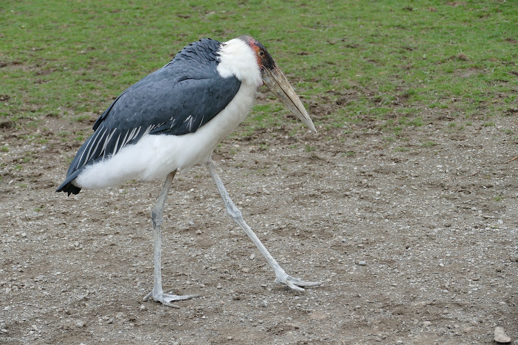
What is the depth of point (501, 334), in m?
6.973
